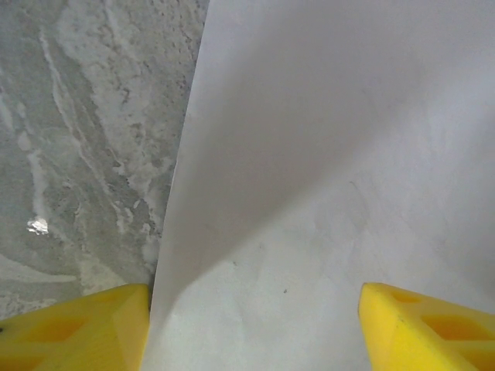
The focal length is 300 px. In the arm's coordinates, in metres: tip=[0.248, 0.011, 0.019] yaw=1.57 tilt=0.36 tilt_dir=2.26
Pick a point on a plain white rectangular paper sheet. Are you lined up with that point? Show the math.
Plain white rectangular paper sheet: at (326, 154)
Going straight down, the gripper lands at: (247, 284)
Offset right in the image ≈ 0.026 m
Offset up in the image ≈ 0.043 m
Image right, in the arm's axes = (cos(yaw), sin(yaw)) = (cos(1.57), sin(1.57)) = (0.001, 1.000)
Image up, in the arm's axes = (-sin(yaw), cos(yaw)) = (-1.000, 0.001)
Move = offset right × image right + offset up × image up = 0.026 × (0.001, 1.000) + 0.043 × (-1.000, 0.001) = (-0.043, 0.026) m
Target = tip + move = (0.248, 0.011) + (-0.043, 0.026) = (0.205, 0.037) m
Distance to move = √((-0.043)² + 0.026²) = 0.050 m
Lined up (within 0.02 m)? 0.050 ≥ 0.02, so no
